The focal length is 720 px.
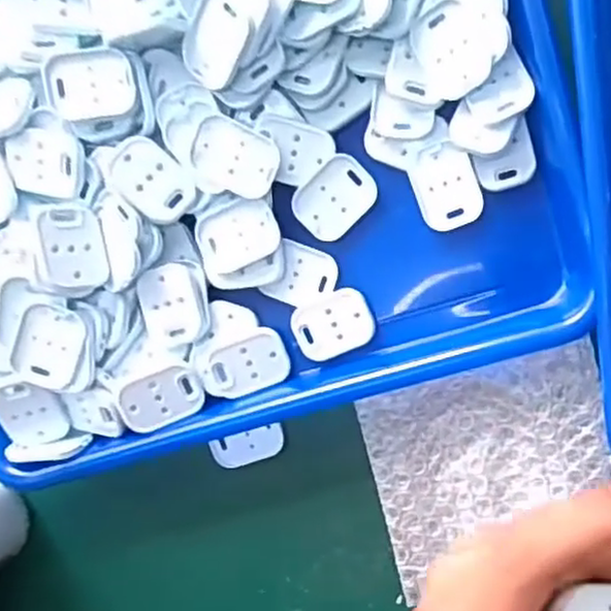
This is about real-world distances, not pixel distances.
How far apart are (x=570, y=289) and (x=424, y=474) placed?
120 millimetres

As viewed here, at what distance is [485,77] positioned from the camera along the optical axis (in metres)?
0.334

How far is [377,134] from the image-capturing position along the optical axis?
357 mm

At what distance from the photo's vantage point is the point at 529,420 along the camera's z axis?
1.143 ft

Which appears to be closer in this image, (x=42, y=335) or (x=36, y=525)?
(x=42, y=335)

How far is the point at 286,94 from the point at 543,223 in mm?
137

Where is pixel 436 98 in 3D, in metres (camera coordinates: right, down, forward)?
(0.062, -0.095, 0.346)

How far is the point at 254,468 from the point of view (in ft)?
1.290

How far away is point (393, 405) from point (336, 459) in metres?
0.044

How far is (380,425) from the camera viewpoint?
369 millimetres

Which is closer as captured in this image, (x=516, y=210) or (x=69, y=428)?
(x=516, y=210)

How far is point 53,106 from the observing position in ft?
1.249

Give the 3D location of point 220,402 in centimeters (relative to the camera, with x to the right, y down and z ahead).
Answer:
(-4.2, 5.1, 38.1)

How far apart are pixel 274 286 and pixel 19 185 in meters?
0.127

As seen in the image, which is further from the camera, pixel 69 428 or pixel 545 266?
pixel 69 428

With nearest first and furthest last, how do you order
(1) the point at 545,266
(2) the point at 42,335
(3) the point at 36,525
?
(1) the point at 545,266 → (2) the point at 42,335 → (3) the point at 36,525

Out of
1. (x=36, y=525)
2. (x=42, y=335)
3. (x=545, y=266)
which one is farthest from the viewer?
(x=36, y=525)

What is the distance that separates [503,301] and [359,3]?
150mm

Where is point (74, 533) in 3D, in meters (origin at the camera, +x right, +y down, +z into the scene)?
(-0.129, 0.131, 0.429)

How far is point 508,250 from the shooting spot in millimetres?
352

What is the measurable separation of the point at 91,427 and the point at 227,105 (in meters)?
0.177

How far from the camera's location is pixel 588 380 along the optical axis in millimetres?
338

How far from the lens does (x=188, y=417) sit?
1.249 feet
